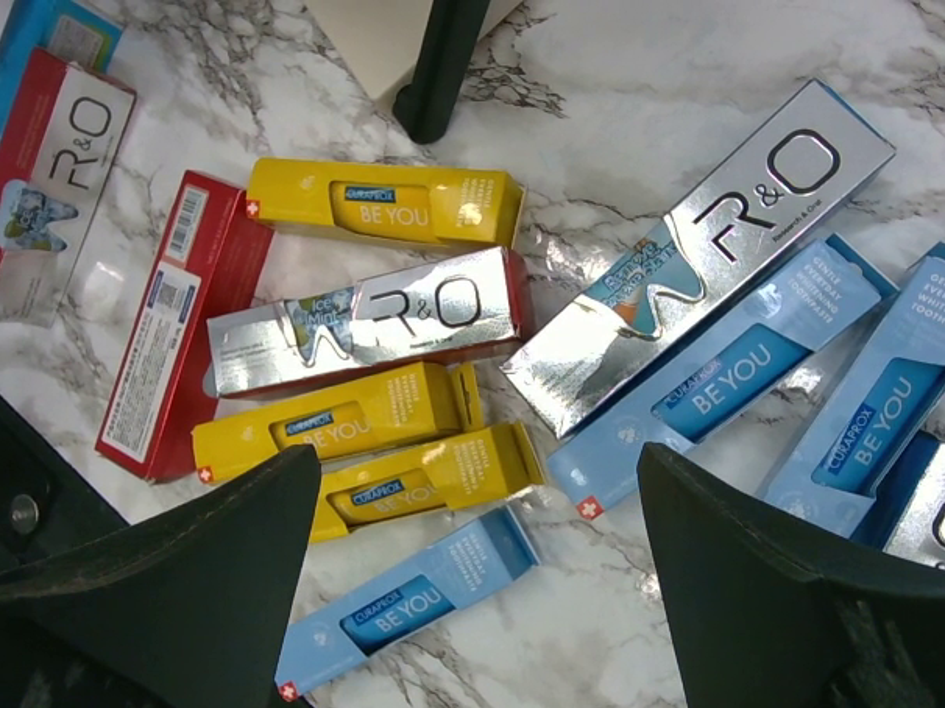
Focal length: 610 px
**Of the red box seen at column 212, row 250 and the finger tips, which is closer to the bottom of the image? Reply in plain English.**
The finger tips are nearer the bottom of the image than the red box seen at column 212, row 250.

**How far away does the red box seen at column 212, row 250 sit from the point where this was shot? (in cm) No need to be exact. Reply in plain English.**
I'd say 36 centimeters.

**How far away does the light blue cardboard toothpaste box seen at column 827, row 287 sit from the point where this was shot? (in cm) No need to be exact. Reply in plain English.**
I'd say 26 centimeters.

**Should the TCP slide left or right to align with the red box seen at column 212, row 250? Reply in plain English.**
Going by the photo, left.

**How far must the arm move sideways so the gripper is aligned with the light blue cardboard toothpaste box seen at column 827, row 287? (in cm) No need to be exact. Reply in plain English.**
Close to 15 centimeters right.

